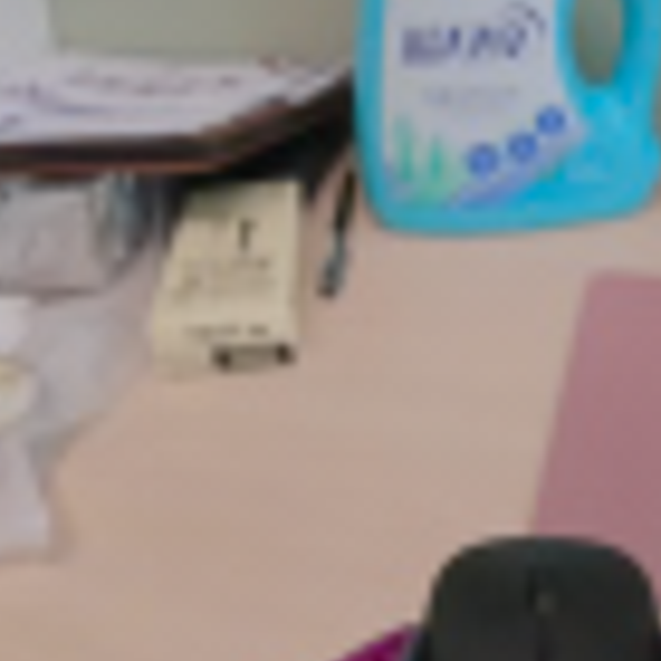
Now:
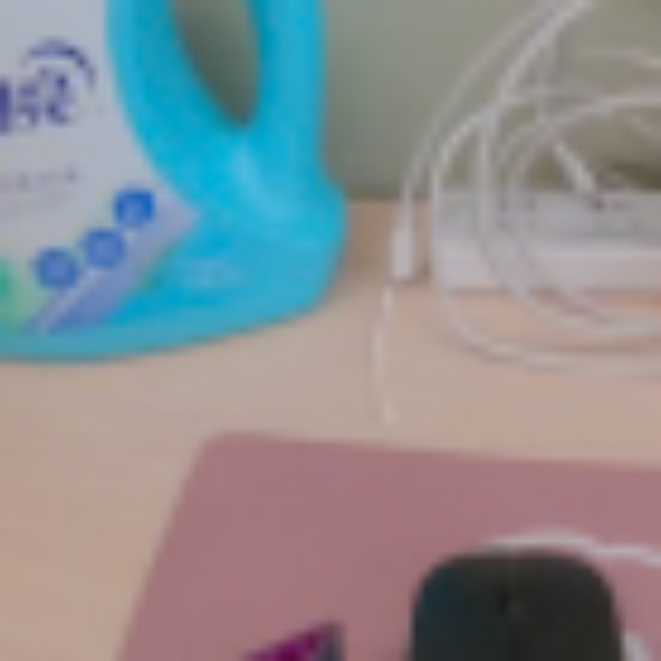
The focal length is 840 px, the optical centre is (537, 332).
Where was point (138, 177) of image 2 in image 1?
[557, 100]
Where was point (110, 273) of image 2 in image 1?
[521, 165]
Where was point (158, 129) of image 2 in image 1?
[569, 73]
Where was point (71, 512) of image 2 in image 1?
[501, 312]
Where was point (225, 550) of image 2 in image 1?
[623, 329]
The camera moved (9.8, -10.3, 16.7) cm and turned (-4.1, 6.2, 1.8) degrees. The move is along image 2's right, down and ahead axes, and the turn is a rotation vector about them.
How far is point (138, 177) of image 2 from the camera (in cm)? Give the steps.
Same point in image 1: (557, 100)
Lens distortion: too large to triangulate
Depth by eye ≈ 26.9 cm
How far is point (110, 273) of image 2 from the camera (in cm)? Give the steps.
Same point in image 1: (521, 165)
Lens distortion: too large to triangulate
Depth by eye ≈ 28.7 cm
